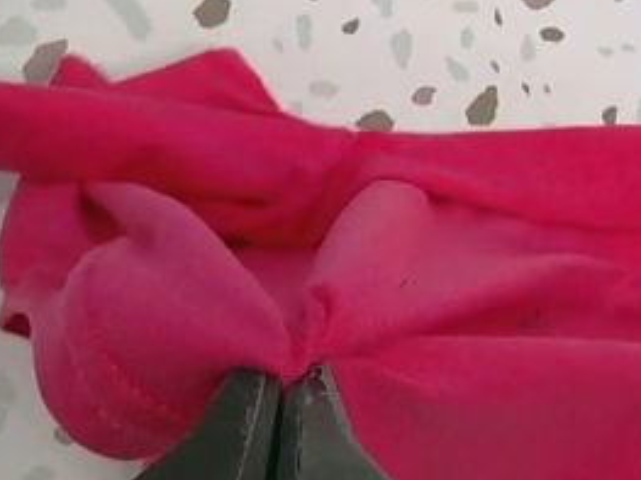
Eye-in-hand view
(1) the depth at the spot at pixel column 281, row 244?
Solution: Depth: 40 cm.
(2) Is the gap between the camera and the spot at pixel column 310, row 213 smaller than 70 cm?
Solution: Yes
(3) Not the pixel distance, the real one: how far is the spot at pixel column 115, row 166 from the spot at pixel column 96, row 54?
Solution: Straight line: 7 cm.
